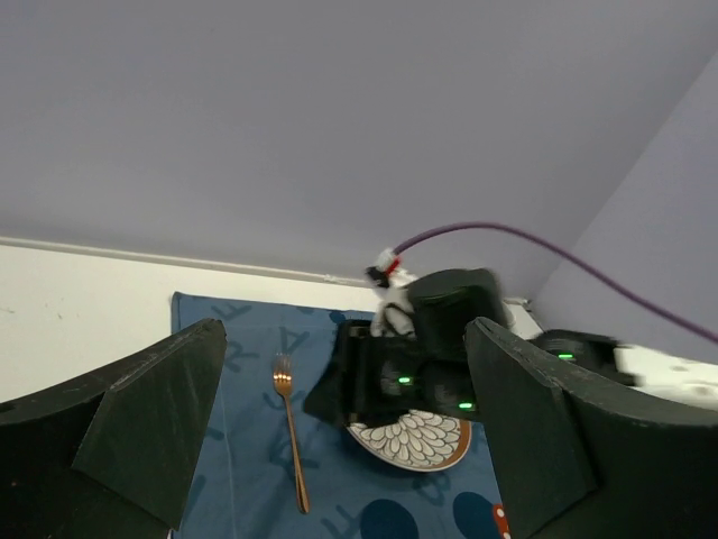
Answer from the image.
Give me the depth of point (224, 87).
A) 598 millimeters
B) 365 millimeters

A

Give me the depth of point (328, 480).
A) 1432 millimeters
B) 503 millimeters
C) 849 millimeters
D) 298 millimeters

B

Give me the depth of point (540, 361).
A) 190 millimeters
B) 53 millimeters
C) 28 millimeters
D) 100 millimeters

D

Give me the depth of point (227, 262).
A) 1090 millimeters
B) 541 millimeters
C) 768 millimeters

C

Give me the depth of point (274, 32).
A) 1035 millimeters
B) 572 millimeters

B

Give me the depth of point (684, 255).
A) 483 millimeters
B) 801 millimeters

B

